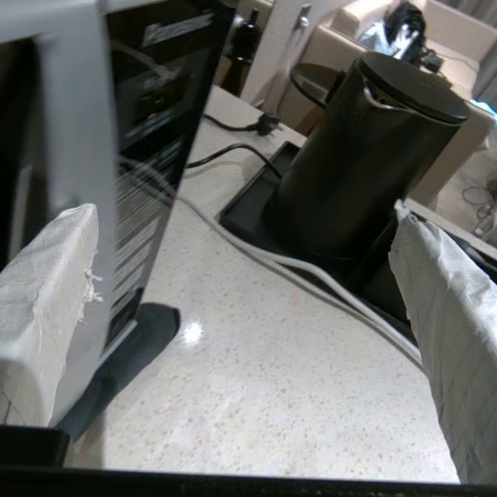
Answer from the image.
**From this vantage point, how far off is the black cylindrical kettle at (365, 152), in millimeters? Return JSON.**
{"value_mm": 424}

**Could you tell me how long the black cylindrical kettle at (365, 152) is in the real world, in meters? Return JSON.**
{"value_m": 0.216}

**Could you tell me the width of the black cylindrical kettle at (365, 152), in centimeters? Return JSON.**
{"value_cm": 11.5}

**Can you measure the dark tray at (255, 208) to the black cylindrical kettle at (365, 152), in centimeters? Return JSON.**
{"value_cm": 15.2}

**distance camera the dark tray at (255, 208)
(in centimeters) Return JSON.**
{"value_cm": 53.7}

